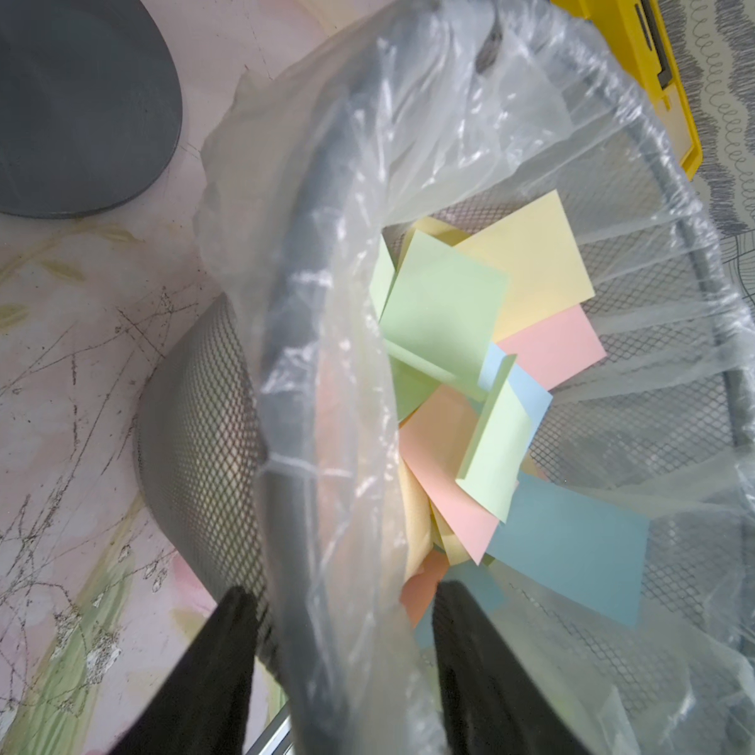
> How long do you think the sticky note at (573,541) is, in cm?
That's around 6.5 centimetres.
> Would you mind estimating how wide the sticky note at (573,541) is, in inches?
Something like 1.7 inches.
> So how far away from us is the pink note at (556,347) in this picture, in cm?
It's roughly 21.2 centimetres from the lens.
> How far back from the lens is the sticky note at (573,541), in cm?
19.0 centimetres or so.
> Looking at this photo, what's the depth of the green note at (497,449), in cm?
Somewhere near 17.7 centimetres.
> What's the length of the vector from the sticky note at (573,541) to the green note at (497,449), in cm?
Around 5.8 centimetres.
